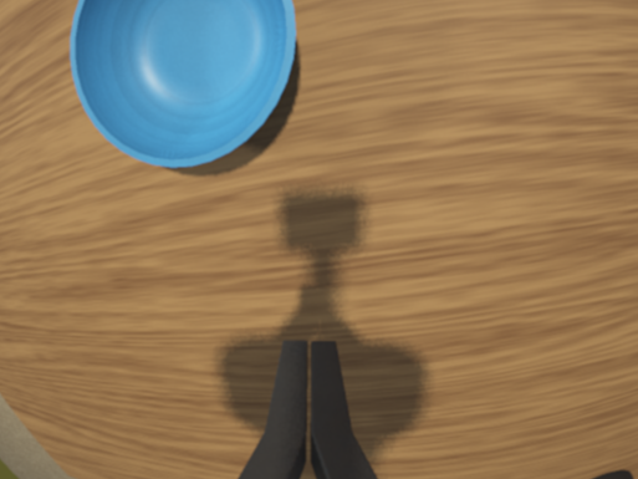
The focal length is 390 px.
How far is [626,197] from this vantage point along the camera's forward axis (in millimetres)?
147

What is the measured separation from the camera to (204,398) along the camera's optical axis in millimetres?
246

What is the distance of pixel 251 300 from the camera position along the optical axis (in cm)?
20.1

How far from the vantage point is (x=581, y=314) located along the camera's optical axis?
178mm

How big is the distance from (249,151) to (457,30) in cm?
10.2

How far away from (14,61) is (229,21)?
14.3 centimetres

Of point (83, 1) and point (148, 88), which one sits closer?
point (83, 1)

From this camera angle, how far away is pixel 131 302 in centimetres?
21.8

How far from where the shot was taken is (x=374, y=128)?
0.508 ft

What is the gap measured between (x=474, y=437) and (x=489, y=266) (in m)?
0.136

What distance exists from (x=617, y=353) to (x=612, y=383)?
0.095ft

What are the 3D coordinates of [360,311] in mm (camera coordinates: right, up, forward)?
(21, -37, 194)

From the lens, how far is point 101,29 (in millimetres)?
130

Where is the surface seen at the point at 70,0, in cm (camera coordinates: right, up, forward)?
(-12.6, 12.1, 14.2)

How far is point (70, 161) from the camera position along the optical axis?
18.2 centimetres
